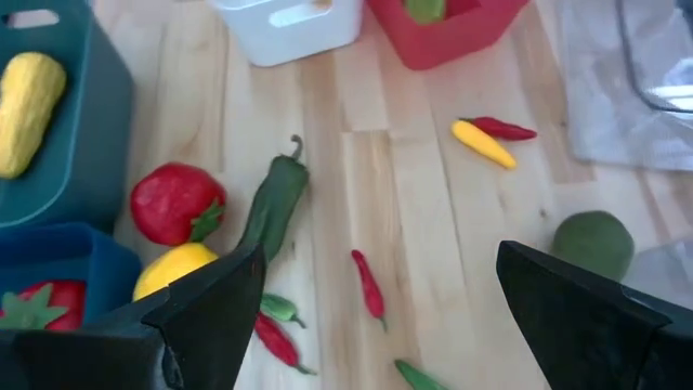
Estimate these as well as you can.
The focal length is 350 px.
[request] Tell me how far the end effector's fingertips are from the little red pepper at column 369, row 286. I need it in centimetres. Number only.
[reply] 17.3
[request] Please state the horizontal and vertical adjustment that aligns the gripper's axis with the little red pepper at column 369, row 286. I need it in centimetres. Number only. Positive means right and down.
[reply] 0.5, 10.3
